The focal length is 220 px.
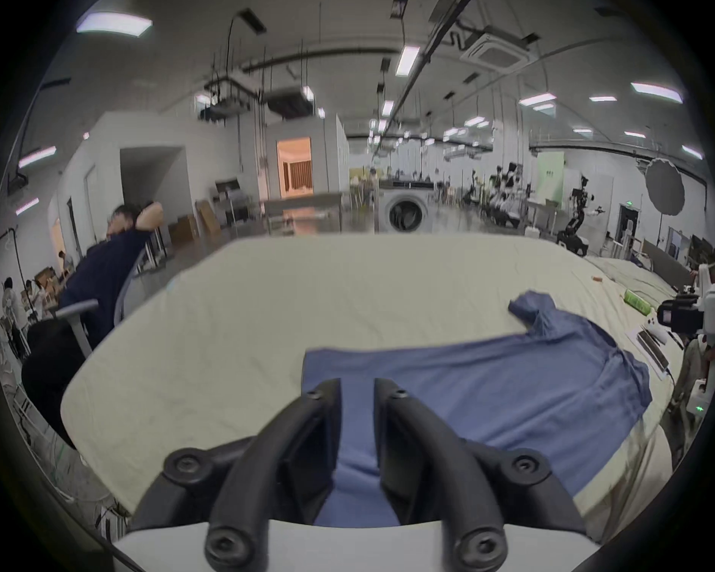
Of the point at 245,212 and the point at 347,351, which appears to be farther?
the point at 245,212

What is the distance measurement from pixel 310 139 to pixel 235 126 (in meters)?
2.427

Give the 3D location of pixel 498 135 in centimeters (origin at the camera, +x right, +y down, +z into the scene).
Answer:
(453.1, -481.2, 478.2)

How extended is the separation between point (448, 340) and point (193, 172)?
598.3cm

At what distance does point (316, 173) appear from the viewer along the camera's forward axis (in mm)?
6112

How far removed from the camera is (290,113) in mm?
4673

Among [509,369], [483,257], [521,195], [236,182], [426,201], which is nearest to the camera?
[509,369]

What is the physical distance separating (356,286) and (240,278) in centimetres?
37.5

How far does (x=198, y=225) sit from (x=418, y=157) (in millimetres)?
7264

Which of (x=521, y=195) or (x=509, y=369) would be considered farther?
(x=521, y=195)

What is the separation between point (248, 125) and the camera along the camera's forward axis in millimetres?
4636

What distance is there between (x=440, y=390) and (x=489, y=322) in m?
0.224

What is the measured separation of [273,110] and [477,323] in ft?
21.824

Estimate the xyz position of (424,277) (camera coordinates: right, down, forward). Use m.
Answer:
(0.192, -0.025, 0.602)

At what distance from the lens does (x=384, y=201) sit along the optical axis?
2013 millimetres

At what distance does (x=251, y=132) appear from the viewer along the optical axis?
4757 mm

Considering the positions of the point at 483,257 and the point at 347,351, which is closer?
the point at 347,351

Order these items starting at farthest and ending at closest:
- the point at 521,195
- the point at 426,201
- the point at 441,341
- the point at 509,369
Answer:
the point at 521,195
the point at 426,201
the point at 441,341
the point at 509,369

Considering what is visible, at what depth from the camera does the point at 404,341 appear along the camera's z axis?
377mm

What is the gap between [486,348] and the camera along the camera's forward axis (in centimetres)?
33.5

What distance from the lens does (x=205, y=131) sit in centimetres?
367.7

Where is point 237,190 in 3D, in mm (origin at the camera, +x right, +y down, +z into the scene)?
(-3317, -2671, 4997)

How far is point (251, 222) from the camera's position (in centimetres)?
519.1
